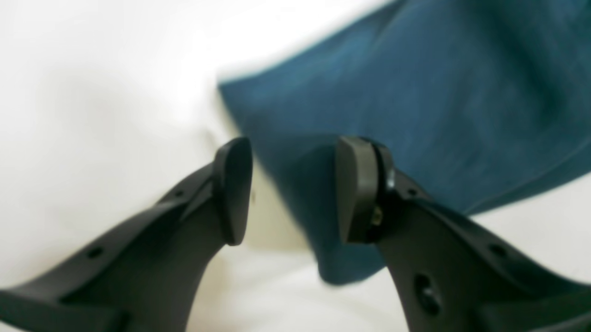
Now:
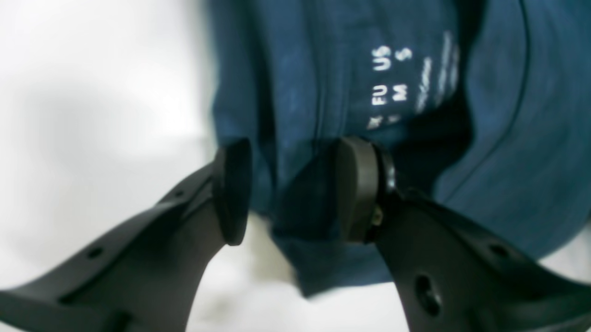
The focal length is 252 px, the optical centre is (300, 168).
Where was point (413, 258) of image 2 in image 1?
on the gripper
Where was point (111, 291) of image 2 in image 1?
on the gripper
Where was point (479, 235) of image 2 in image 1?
on the gripper
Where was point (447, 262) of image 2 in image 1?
on the gripper
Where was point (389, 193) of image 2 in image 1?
on the gripper
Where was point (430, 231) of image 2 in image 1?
on the gripper
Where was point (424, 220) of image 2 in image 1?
on the gripper
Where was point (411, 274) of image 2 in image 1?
on the gripper
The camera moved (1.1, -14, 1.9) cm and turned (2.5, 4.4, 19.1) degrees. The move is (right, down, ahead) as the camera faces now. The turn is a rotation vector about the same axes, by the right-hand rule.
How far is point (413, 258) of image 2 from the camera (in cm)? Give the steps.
In image 1: it moves with the camera, so can't triangulate
Estimated depth ≈ 7.4 cm
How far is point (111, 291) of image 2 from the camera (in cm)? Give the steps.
In image 1: it moves with the camera, so can't triangulate
Estimated depth ≈ 5.1 cm
